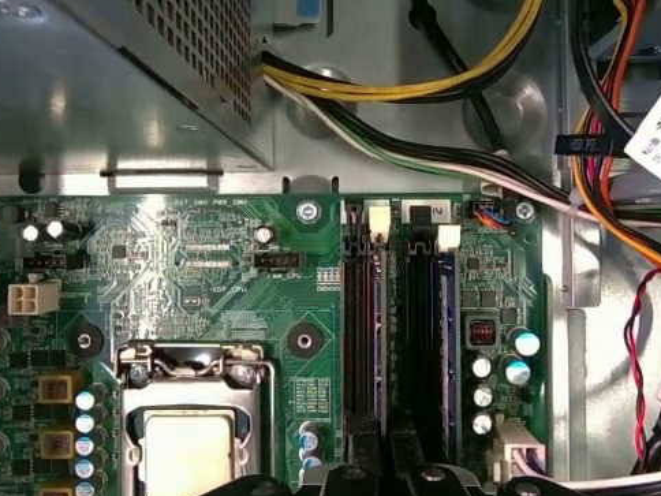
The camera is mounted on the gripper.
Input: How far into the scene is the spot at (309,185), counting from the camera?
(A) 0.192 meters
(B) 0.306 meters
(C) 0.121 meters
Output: (A) 0.192 meters
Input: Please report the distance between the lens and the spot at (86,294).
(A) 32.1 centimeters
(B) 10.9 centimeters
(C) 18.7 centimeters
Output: (C) 18.7 centimeters
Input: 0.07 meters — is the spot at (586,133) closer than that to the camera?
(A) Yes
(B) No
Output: (B) No
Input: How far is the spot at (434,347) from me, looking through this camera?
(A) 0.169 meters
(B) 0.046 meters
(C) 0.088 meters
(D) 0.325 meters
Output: (A) 0.169 meters
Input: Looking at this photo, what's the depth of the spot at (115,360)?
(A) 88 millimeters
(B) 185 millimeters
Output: (B) 185 millimeters
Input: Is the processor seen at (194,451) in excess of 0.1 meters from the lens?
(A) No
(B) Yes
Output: (B) Yes
